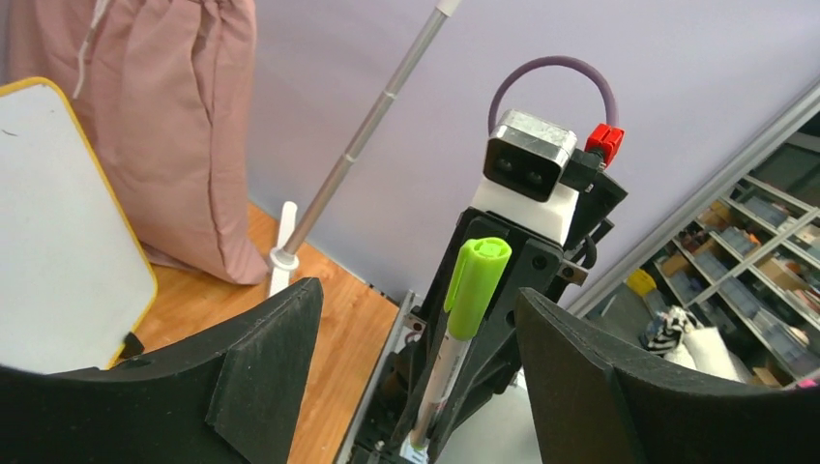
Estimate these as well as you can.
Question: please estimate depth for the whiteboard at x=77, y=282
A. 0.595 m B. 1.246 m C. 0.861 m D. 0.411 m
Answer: D

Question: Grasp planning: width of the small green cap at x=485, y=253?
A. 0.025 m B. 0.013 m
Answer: B

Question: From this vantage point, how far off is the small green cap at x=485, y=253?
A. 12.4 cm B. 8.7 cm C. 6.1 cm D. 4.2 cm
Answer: A

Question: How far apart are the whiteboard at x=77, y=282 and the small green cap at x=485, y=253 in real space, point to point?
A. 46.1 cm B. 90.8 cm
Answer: A

